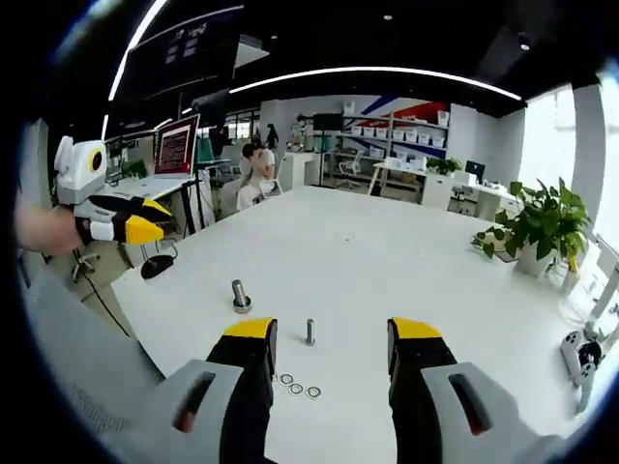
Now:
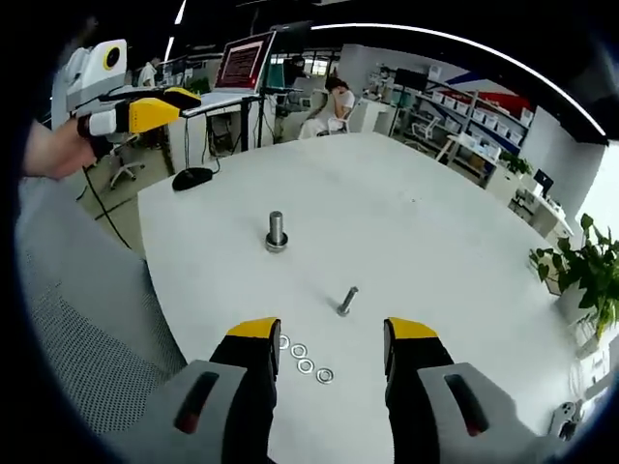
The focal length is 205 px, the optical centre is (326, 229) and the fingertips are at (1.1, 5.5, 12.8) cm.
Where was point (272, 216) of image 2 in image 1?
[234, 284]
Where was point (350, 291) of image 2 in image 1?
[308, 323]
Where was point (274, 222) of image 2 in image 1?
[236, 289]
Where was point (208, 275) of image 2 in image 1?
[195, 342]
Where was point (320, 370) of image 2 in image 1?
[308, 389]
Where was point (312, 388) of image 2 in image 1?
[304, 404]
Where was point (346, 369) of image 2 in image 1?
[330, 384]
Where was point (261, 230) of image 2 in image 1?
[227, 298]
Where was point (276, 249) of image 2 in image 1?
[243, 310]
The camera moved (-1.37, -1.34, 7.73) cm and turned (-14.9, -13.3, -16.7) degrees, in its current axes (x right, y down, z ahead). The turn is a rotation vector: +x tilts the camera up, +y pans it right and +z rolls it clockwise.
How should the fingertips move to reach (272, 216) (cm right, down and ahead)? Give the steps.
In image 1: (234, 284)
Lens distortion: too large to triangulate
Depth by eye: about 28.4 cm
Right of the camera: about -7.8 cm
Down from the camera: about -2.0 cm
From the fingertips = (right, down, depth) - fingertips = (-7.8, -2.0, 28.4) - (1.1, 5.5, 12.8) = (-8.9, -7.5, 15.6) cm
If I closed now, would that point be between the fingertips? no
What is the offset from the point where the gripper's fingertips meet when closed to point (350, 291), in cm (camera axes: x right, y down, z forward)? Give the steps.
In image 1: (308, 323)
Lens distortion: too large to triangulate
Depth by eye: about 22.6 cm
Right of the camera: about 2.7 cm
Down from the camera: about 7.1 cm
From the fingertips = (right, down, depth) - fingertips = (2.7, 7.1, 22.6) - (1.1, 5.5, 12.8) = (1.6, 1.6, 9.8) cm
If I closed now, would that point be between the fingertips? no
